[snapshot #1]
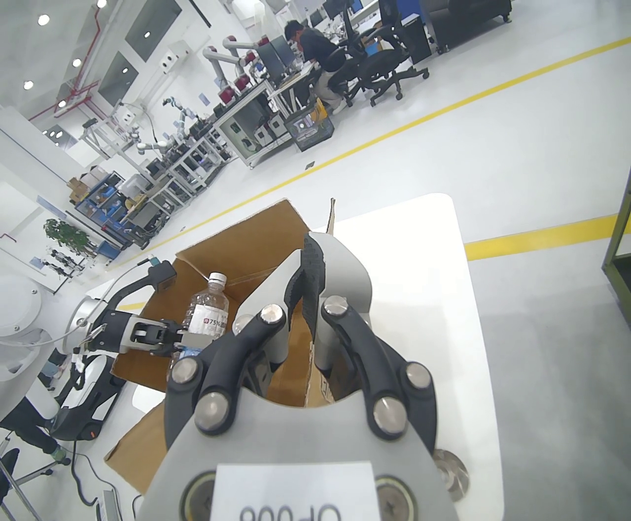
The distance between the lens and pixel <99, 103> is 5.70 m.
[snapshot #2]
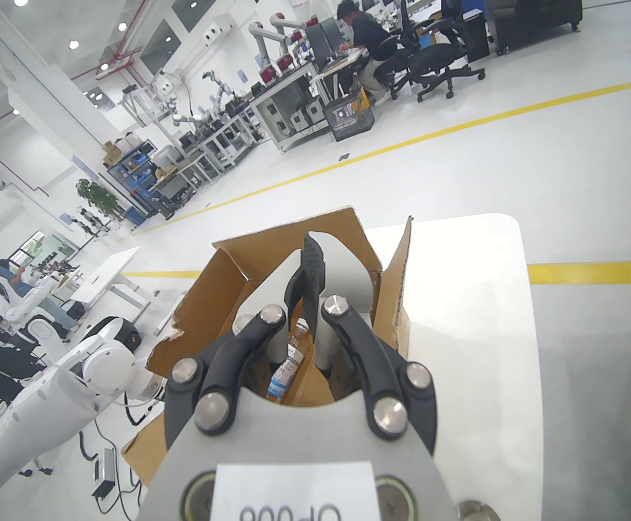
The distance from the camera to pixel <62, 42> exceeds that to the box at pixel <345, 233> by 3.69 m.
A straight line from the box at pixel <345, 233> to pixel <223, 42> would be 6.76 m long.
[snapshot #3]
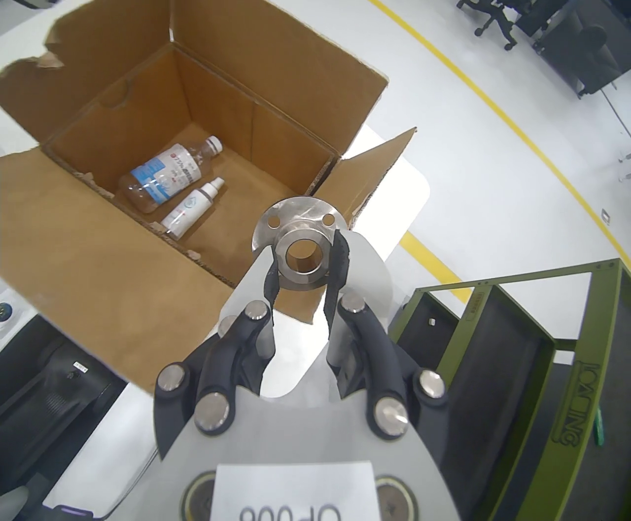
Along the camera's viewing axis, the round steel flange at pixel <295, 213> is 0.13 m out.
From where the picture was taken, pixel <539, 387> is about 0.72 m away.
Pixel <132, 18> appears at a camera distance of 0.24 m.
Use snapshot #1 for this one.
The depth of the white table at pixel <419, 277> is 0.46 m.
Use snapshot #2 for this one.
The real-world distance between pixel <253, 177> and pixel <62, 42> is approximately 4.91 m.
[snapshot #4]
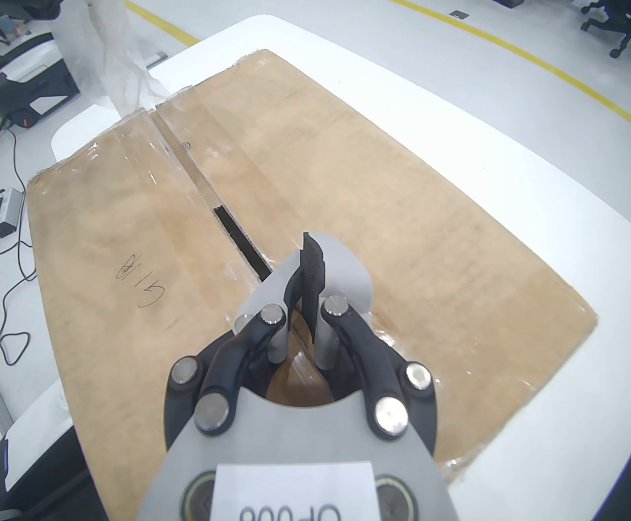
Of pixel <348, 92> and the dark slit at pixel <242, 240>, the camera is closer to the dark slit at pixel <242, 240>.
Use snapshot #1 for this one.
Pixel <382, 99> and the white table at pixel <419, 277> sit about 3.10 m from each other.
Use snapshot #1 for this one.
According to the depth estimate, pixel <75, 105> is 5.46 m from the camera.
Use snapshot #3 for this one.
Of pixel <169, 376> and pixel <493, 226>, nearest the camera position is pixel <169, 376>.
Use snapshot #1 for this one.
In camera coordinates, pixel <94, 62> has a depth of 5.03 m.
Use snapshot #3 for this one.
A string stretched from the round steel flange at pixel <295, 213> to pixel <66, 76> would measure 0.31 m.
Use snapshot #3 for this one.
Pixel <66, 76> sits 0.22 m from the camera.
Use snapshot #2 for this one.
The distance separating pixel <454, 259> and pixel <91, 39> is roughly 7.89 m.
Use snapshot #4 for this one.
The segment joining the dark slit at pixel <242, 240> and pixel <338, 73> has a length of 0.47 m.
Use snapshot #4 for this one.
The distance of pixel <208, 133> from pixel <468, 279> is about 0.20 m.
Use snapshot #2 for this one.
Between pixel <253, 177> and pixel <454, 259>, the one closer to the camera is pixel <454, 259>.
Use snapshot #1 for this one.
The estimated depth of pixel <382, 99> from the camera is 2.77 m.
